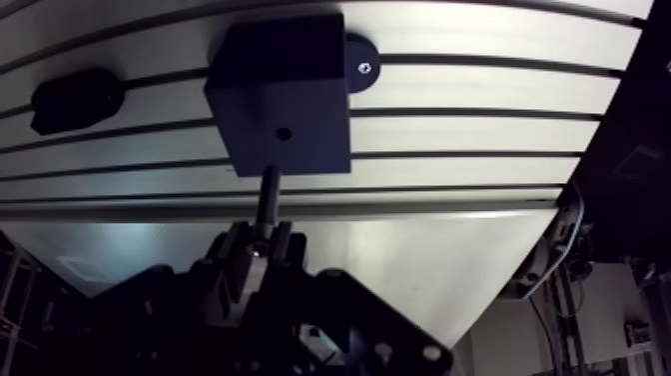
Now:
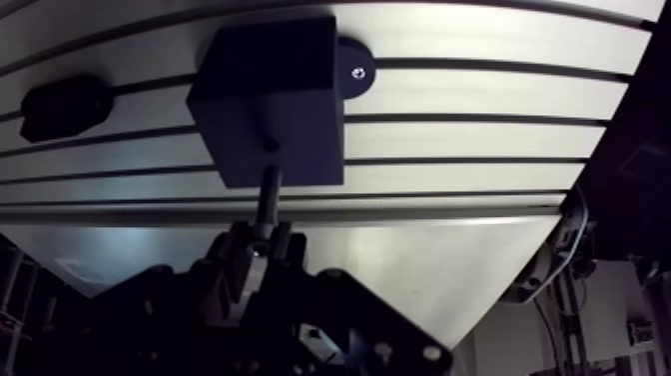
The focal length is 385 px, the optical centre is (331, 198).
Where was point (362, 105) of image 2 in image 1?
[368, 99]
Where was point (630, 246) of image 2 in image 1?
[627, 248]
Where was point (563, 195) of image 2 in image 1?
[560, 189]
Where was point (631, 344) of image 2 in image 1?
[628, 346]
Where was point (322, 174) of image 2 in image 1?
[330, 162]
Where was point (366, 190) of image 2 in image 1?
[369, 184]
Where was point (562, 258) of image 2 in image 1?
[560, 252]
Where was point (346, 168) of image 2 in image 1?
[352, 161]
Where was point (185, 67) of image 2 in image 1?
[197, 61]
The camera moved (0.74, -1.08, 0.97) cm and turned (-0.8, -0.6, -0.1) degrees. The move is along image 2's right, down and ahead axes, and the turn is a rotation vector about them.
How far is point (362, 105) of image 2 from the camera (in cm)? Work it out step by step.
Match in image 1: (368, 99)
Lens distortion: small
With the camera's turn undone = (368, 99) rotated by (0.8, 0.6, 0.1) degrees = (372, 93)
Disparity in y = 93 - 105 = -12 px
Pixels from centre = 93 - 198 = -105 px
Depth = (focal length · move down - pixels from centre · move ahead) / disparity = (385 · (-1.08) - (-105) · 0.97) / (-12) = (-415.8 - (-101.85)) / (-12) = -313.95 / (-12) = 26.2 cm
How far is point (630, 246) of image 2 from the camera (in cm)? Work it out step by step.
Match in image 1: (627, 248)
Lens distortion: too large to triangulate
Estimated depth ≈ 248.7 cm
